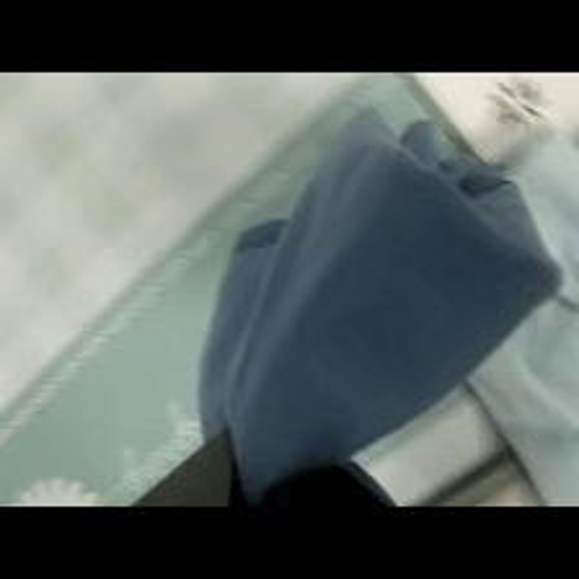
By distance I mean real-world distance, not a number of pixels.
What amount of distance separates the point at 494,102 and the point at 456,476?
30.6 cm

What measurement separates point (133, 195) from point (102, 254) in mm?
62

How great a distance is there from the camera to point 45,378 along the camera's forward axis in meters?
0.573

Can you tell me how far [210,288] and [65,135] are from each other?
186 mm

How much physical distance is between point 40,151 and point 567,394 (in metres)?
0.494

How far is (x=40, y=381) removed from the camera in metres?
0.574

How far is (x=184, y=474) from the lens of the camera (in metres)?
0.146

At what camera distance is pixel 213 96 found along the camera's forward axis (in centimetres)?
49.3

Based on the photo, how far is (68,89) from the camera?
51.7 centimetres

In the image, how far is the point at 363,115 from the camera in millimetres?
470

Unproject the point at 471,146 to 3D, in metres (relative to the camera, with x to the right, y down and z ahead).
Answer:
(0.170, -0.135, 0.457)

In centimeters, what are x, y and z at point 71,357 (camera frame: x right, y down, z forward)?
(-17.1, 3.5, 56.3)

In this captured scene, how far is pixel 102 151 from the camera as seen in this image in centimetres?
52.1

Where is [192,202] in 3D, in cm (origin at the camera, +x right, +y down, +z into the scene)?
(-5.1, -10.3, 51.2)

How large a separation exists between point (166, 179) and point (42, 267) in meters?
0.146

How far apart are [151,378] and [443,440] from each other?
0.870 ft

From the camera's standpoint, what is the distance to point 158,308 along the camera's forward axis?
536 mm

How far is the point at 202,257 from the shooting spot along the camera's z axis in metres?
0.519
